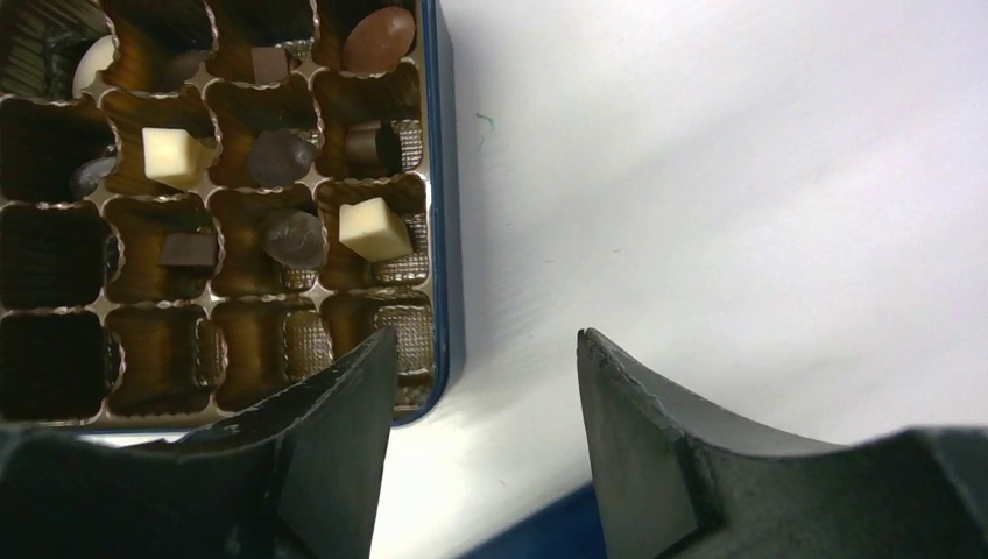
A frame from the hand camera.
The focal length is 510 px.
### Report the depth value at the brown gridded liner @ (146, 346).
Approximately 0.208 meters

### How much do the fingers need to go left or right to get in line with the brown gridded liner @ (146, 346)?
0.143 meters left

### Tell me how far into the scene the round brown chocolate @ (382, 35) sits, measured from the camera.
Approximately 0.215 meters

